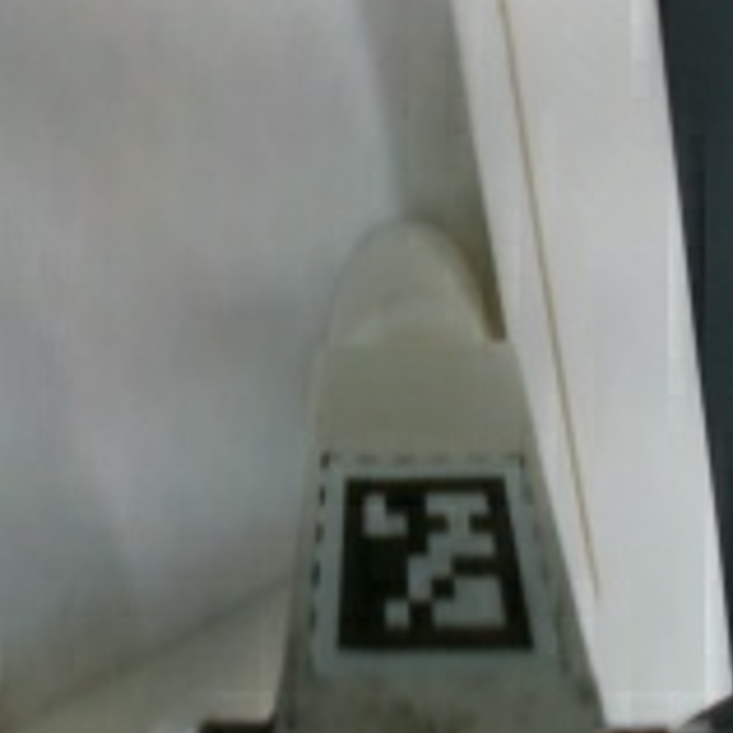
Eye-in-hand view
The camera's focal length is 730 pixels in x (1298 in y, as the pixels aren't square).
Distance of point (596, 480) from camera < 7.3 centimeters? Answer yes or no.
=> No.
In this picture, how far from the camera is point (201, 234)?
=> 14.3 centimeters.
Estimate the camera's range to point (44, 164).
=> 14.2 centimeters.
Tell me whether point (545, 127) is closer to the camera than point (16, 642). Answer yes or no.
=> Yes.
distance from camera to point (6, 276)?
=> 14.7 centimeters.
